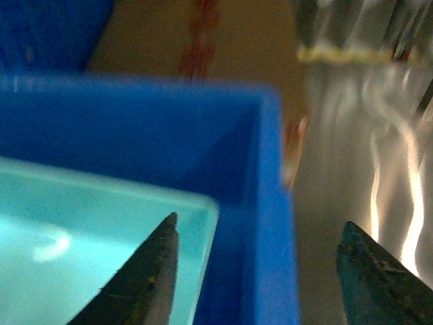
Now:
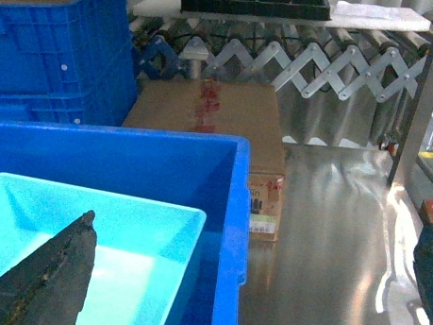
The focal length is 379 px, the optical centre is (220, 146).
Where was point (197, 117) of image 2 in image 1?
[191, 37]
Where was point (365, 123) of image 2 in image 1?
[381, 22]
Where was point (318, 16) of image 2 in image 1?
out of view
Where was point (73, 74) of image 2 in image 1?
out of view
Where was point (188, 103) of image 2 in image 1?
[179, 15]
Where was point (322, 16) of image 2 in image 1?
out of view
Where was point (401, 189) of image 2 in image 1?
out of view
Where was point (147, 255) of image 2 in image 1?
hidden
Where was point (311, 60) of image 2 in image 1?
out of view
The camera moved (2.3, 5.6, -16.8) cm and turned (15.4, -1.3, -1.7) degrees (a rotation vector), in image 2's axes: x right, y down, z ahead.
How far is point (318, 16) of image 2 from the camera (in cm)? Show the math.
Same point in image 1: out of view, so can't triangulate
Depth: about 111.6 cm
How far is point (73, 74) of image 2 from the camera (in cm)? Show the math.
Same point in image 1: out of view, so can't triangulate
Depth: about 66.2 cm
